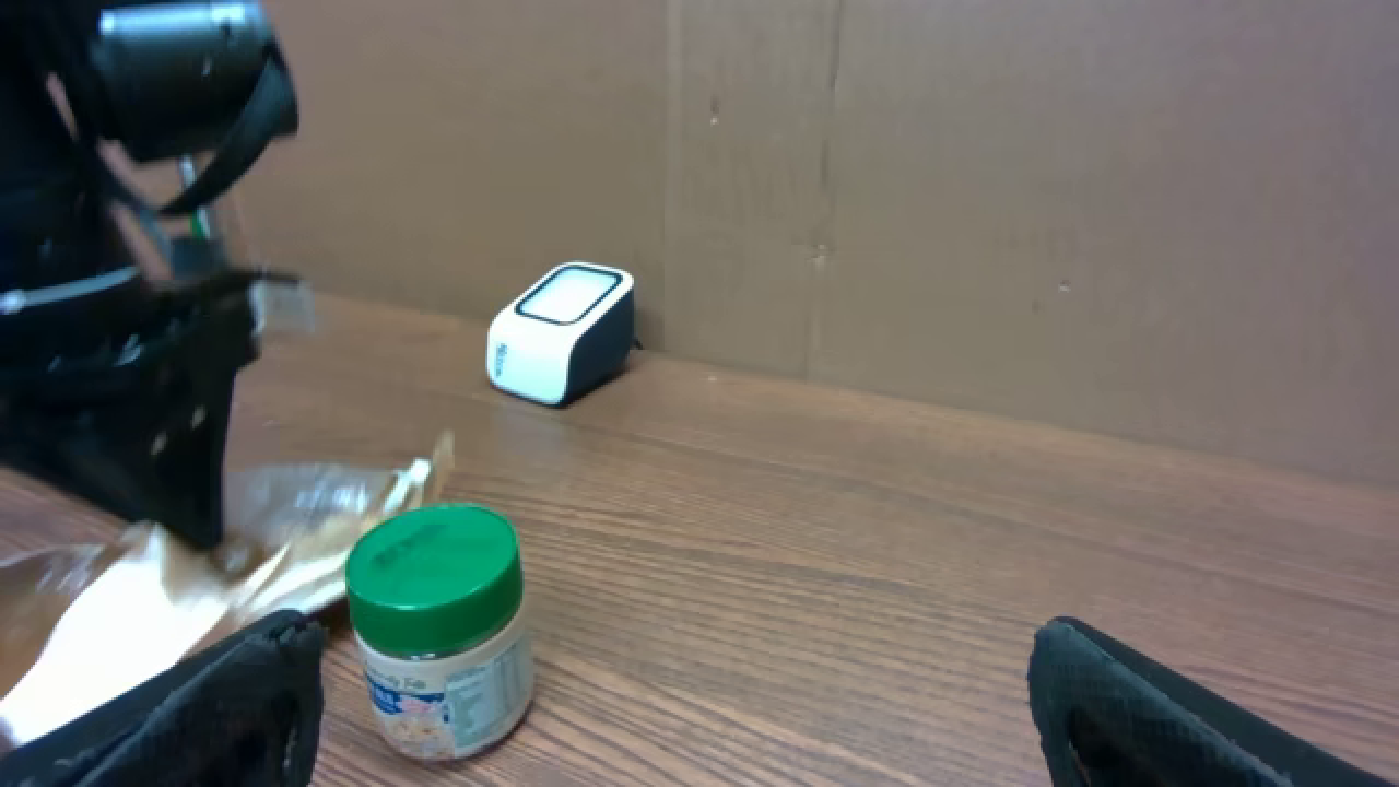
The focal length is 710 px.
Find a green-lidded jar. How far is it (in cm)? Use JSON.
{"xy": [433, 578], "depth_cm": 26.5}
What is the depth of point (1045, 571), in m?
0.406
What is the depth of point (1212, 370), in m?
0.519
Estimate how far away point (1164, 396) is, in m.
0.538
